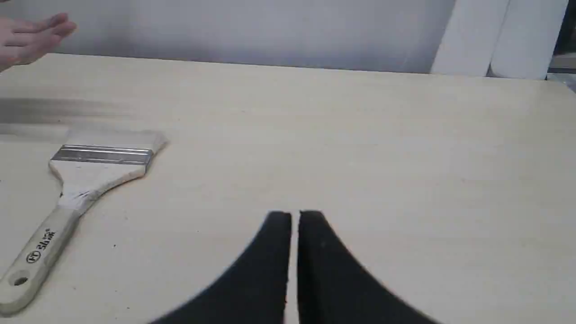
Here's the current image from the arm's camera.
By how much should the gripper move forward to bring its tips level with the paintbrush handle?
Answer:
Looking down the gripper's axis, the fingertips are behind the paintbrush handle by 130 mm.
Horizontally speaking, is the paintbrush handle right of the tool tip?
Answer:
no
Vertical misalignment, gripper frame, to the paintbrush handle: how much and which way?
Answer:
In gripper coordinates, the vertical delta from the gripper's pointing axis to the paintbrush handle is 118 mm down.
